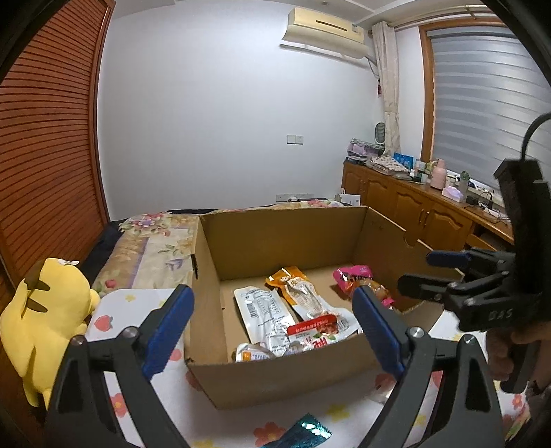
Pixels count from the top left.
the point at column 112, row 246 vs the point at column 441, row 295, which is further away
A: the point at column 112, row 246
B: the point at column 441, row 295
A: the point at column 112, row 246
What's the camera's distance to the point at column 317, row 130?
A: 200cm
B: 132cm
A: 200cm
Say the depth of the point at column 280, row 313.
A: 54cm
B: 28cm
B: 28cm
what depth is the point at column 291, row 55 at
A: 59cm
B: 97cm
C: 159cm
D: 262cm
C: 159cm
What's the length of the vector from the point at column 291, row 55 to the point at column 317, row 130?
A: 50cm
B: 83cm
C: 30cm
B: 83cm
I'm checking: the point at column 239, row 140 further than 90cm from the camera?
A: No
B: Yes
B: Yes
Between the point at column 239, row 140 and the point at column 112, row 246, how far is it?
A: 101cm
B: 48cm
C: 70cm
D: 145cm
D: 145cm
